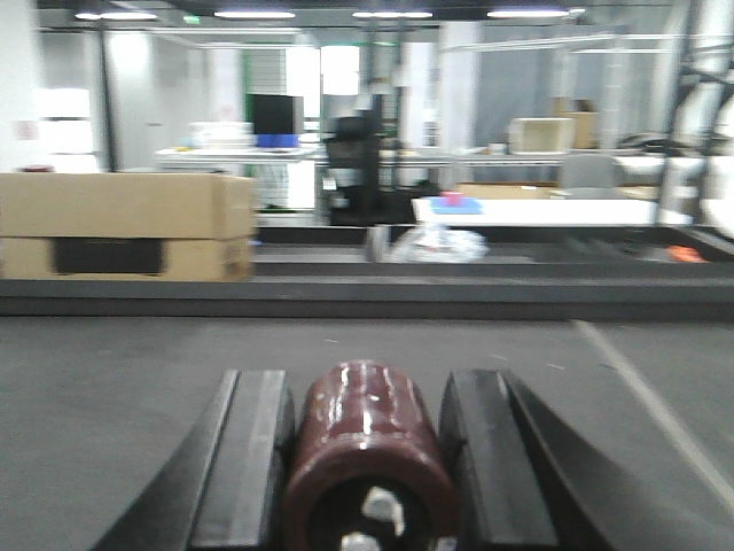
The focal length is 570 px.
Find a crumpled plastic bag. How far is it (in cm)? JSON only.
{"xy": [436, 243], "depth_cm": 174.4}
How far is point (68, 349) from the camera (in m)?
0.993
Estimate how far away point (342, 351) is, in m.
0.981
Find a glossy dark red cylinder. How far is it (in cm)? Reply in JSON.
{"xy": [367, 442], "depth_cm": 8.8}
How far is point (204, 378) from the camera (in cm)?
89.4
